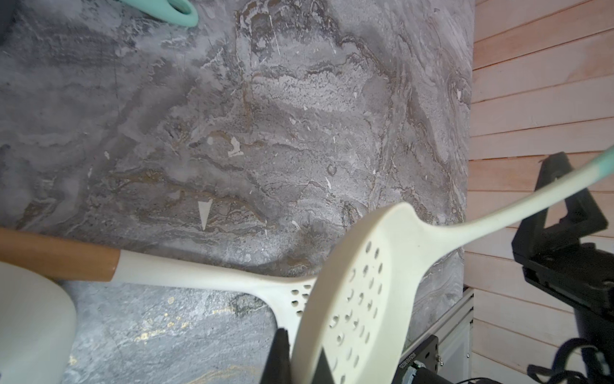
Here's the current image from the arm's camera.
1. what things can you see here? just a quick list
two slotted utensils, a white rounded object, a teal handle end, black robot-like parts, wooden planks
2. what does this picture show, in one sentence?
it shows a cream slotted utensil close to the camera above a grey marbled surface where another one with a wooden handle is lying.
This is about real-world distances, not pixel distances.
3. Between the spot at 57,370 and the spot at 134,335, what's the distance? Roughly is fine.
approx 33 mm
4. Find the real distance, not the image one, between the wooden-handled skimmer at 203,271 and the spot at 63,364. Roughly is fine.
Around 76 mm, point to point.
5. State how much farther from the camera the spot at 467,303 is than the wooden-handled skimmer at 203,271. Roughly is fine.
About 394 mm.
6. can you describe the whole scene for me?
a cream slotted utensil is up close to the camera, with a black gripper-like device near its handle on the right. below it, another pale slotted utensil with a wooden handle lies on a grey marble-patterned surface, next to a white rounded object. there are light wooden planks along the right side and a bit of a teal handle at the top.
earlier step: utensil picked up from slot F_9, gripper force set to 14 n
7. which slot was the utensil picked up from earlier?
slot F_9
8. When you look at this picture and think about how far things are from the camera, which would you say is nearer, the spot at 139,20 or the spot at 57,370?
The spot at 57,370 is closer to the camera.
